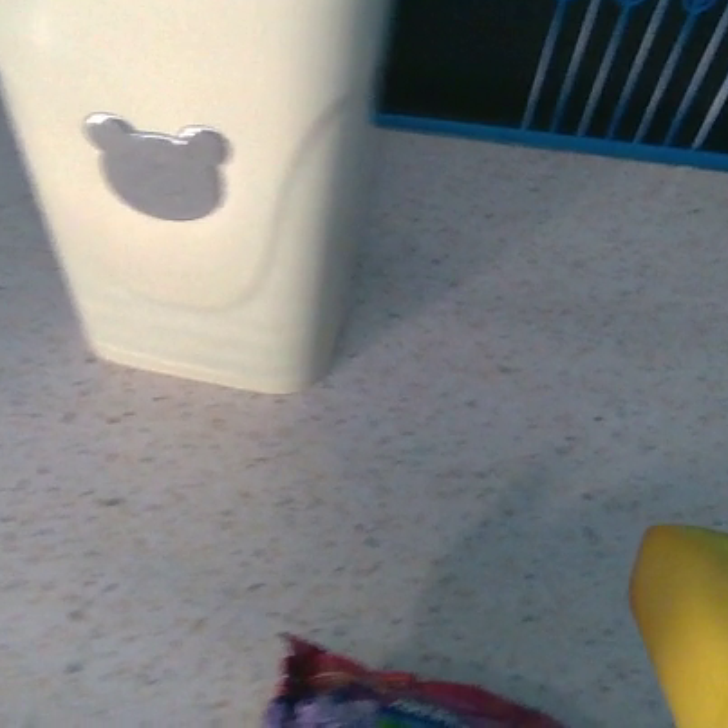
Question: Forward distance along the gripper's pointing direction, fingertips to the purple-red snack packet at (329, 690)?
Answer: The gripper's remaining advance to be level with the purple-red snack packet at (329, 690) is 6.8 cm.

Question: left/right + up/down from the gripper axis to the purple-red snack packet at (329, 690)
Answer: In the tool frame, pointing the fingers straight at the purple-red snack packet at (329, 690) calls for a shift of 1.6 cm right and 12.4 cm down.

